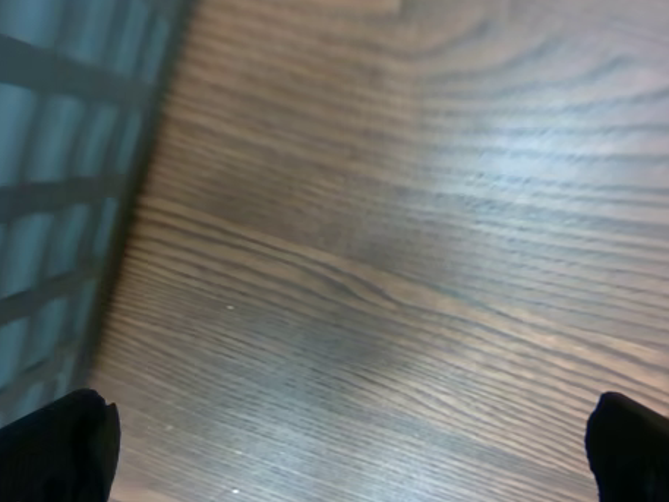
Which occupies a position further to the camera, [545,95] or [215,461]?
[215,461]

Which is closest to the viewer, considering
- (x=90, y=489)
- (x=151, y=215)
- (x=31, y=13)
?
(x=90, y=489)

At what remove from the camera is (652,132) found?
20.9 centimetres

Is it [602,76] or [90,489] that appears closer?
[90,489]

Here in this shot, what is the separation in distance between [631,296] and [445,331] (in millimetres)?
88

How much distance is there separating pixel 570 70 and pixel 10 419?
10.39 inches

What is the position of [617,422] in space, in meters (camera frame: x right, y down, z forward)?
(0.051, 0.031, 0.084)

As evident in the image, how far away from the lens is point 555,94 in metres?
0.211

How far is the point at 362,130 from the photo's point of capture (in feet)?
0.732

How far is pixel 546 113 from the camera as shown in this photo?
0.699 feet

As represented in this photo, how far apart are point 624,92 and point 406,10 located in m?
0.103

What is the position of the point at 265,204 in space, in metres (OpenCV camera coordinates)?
(-0.034, -0.023, 0.234)

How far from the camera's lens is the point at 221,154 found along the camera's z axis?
232 mm

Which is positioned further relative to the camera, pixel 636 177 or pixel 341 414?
pixel 341 414

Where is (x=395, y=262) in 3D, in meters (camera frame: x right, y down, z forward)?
(0.030, 0.006, 0.231)

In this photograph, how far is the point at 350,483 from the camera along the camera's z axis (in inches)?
9.98

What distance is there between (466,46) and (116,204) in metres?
0.167

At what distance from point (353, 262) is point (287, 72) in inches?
3.76

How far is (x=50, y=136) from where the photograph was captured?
135 mm

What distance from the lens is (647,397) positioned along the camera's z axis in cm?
22.8

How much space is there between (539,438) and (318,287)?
0.443ft

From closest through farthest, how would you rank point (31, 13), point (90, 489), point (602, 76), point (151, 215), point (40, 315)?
point (90, 489) → point (31, 13) → point (40, 315) → point (602, 76) → point (151, 215)

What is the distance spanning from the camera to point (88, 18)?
13.3cm
